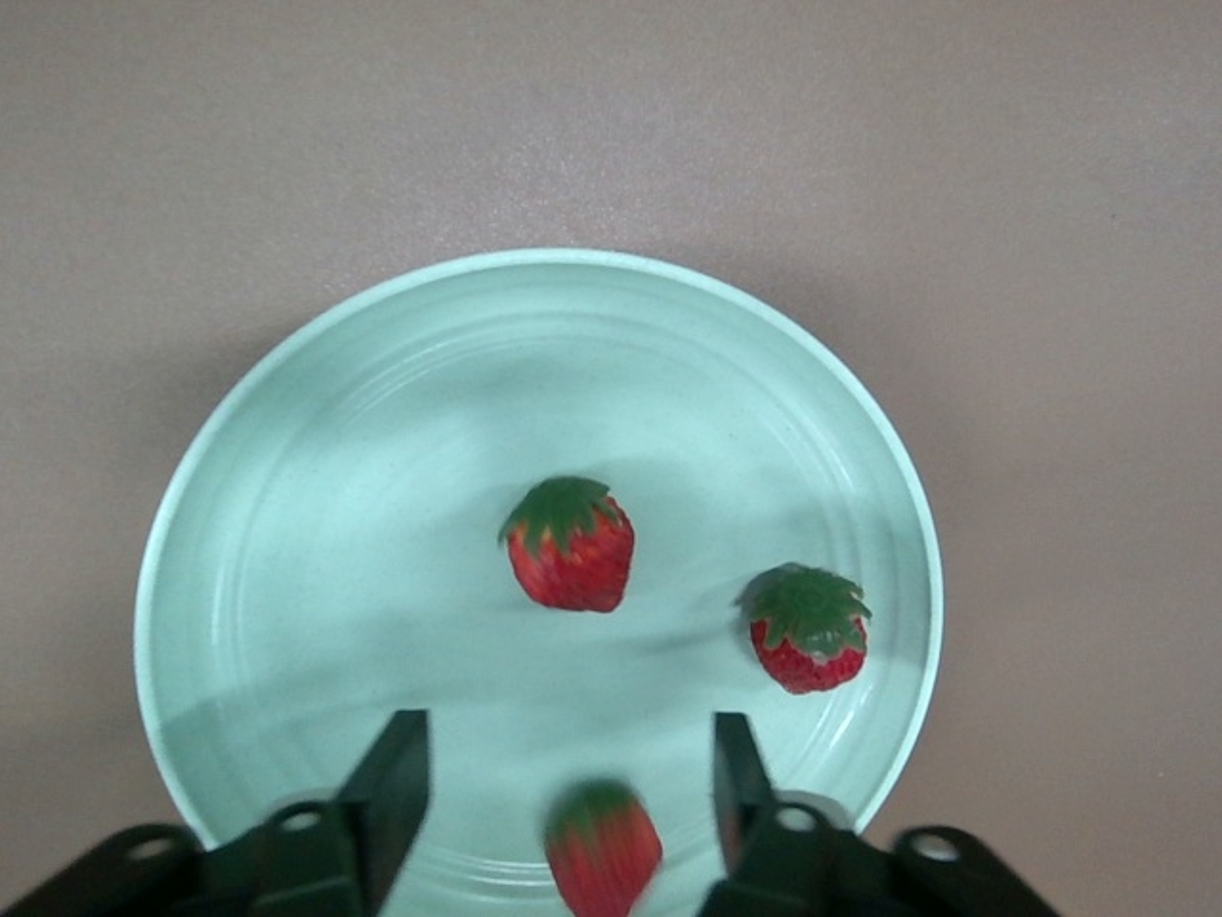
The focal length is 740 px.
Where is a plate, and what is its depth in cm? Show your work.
Location: (329, 587)
Opposite edges: (140, 583), (940, 583)
Apparent size = 940 − 140 = 800 px
True size ≈ 19.1 cm
Distance = focal length × true size ÷ apparent size = 740 × 19.1 ÷ 800 = 17.7 cm
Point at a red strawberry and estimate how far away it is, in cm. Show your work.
Location: (569, 535)
Opposite edges: (567, 478), (567, 608)
Apparent size = 608 − 478 = 130 px
True size ≈ 3.2 cm
Distance = focal length × true size ÷ apparent size = 740 × 3.2 ÷ 130 = 18.2 cm
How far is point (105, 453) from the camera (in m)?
0.180
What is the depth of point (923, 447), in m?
0.209
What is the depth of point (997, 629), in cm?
22.4
